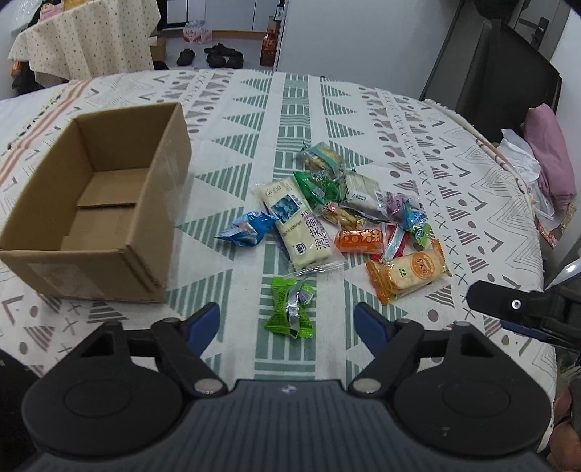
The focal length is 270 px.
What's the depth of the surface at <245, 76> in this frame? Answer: 21 inches or so.
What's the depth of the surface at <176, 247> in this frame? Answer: 10 inches or so.
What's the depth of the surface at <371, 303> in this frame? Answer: 10 inches or so.
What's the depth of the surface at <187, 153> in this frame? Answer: 11 inches or so.
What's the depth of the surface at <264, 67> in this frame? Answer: 64 inches or so.
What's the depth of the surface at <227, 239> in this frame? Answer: 10 inches or so.
